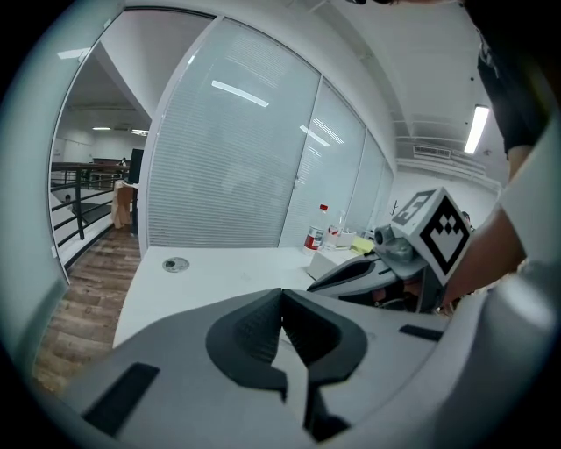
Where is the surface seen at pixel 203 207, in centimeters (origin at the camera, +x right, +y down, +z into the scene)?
(-53.1, -11.7, 84.5)

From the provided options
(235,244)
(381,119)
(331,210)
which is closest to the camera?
(235,244)

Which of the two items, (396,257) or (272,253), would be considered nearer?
(396,257)

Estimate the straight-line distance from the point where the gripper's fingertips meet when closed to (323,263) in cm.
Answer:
29.8

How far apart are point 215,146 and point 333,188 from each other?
1.301m

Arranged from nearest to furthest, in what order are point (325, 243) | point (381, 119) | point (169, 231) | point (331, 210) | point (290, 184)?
point (325, 243) → point (169, 231) → point (290, 184) → point (331, 210) → point (381, 119)

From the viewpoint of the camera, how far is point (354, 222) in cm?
206.1

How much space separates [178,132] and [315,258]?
1.015 m

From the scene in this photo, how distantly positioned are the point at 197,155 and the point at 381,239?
0.987 m

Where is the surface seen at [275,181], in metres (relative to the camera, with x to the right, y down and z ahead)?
(-0.038, -0.362, 1.078)

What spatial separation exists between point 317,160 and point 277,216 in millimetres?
698

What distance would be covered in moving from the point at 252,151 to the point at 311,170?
61.2 cm

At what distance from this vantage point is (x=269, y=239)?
123.2 centimetres

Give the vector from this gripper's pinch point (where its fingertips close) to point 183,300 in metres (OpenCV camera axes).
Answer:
(-0.191, 0.091, 0.089)

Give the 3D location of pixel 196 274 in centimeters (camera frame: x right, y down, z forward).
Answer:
(-20.2, 12.1, 28.0)

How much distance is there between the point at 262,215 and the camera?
111.6 centimetres

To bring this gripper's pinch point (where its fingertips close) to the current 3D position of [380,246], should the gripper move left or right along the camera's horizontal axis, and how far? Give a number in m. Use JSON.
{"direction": "right", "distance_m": 0.119}

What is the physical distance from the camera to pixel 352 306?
69mm

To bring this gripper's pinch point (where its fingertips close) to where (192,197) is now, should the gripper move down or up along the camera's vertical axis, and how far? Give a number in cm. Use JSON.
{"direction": "up", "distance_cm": 23.1}

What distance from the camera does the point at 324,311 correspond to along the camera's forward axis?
0.069m

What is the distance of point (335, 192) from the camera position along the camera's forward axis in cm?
153.9

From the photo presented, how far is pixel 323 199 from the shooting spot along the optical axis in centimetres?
145.0

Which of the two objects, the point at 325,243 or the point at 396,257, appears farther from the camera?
the point at 325,243

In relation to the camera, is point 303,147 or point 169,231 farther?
point 303,147

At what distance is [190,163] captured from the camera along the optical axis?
2.325 ft

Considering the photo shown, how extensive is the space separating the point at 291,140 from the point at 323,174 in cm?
52.4

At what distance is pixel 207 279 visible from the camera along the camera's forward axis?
276mm
